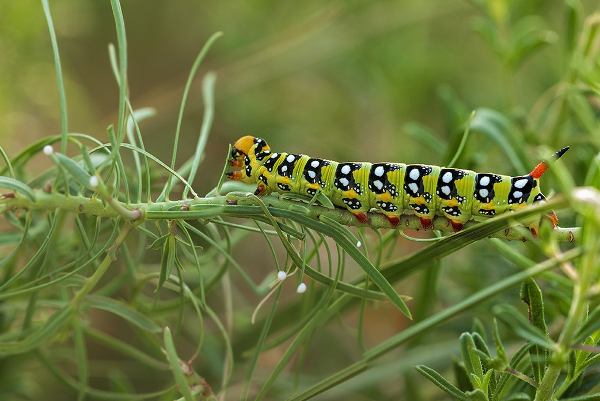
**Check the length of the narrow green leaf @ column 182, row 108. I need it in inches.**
1.4

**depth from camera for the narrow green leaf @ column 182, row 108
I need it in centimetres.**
13.6

